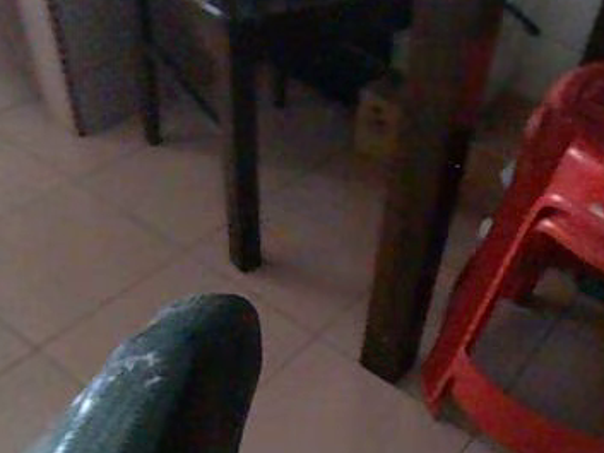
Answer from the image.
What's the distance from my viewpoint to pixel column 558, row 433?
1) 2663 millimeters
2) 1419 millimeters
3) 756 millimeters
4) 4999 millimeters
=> 3) 756 millimeters
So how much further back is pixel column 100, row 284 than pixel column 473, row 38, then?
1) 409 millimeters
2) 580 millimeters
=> 1) 409 millimeters
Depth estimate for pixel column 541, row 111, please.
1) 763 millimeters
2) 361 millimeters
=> 1) 763 millimeters
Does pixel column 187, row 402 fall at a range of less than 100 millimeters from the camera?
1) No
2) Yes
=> 2) Yes
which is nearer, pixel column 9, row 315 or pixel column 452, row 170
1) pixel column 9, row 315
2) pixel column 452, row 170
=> 2) pixel column 452, row 170
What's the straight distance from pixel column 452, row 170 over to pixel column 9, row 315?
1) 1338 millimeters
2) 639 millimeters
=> 2) 639 millimeters
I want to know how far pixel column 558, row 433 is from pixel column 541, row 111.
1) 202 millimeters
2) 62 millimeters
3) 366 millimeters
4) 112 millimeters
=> 3) 366 millimeters
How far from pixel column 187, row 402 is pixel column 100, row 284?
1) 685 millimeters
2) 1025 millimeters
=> 2) 1025 millimeters
